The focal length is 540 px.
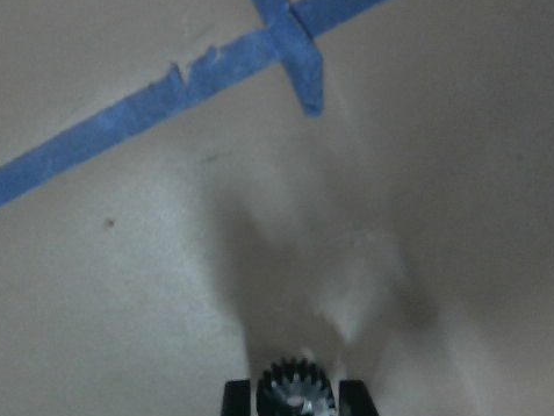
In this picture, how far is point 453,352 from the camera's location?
15.5 cm

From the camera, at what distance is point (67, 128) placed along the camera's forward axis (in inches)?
5.86

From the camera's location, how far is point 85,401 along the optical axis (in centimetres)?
17.2

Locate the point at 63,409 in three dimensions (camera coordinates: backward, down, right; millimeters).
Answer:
(-174, 67, -70)

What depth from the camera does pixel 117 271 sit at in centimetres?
15.9

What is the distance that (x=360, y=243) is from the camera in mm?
149

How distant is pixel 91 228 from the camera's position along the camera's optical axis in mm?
156

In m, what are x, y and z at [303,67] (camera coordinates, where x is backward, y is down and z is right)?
(-0.139, -0.036, 0.007)

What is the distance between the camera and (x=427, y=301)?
152 millimetres

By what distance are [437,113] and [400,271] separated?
0.144 feet

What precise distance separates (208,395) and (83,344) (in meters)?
0.04

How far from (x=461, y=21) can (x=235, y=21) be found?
0.06m

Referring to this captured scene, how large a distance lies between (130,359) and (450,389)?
0.318 feet

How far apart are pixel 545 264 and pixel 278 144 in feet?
0.26

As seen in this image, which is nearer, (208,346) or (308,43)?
(308,43)

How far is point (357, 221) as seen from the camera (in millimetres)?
148

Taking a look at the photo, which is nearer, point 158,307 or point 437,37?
point 437,37

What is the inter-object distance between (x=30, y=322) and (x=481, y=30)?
154 millimetres

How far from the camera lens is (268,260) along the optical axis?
0.503 feet

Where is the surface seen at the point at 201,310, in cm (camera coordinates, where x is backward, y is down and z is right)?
(-15.9, 3.1, -2.3)

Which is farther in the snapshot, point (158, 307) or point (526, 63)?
point (158, 307)
